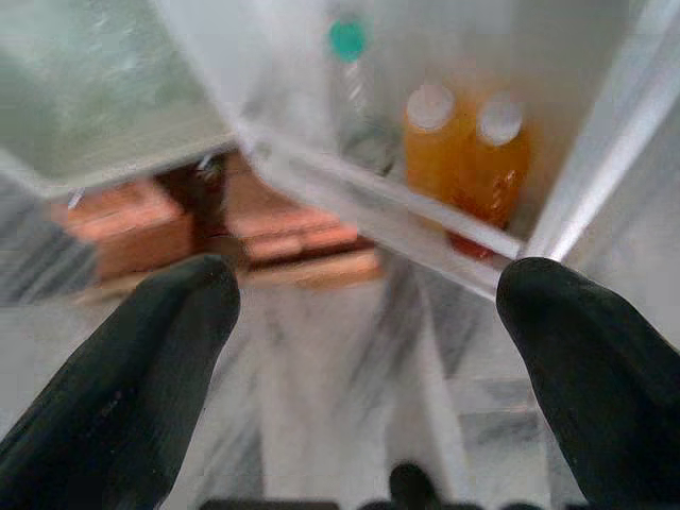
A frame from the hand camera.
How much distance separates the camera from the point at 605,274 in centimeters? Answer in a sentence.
In this image, the depth of the point at 605,274 is roughly 71.0 cm.
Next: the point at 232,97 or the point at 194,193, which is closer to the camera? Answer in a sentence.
In the depth comparison of the point at 232,97 and the point at 194,193, the closer one is the point at 232,97.
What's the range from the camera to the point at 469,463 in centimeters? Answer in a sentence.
From the lens, the point at 469,463 is about 63.9 cm away.
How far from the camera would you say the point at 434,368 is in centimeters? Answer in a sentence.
The point at 434,368 lies at roughly 70.3 cm from the camera.
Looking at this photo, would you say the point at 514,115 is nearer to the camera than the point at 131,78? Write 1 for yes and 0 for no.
1
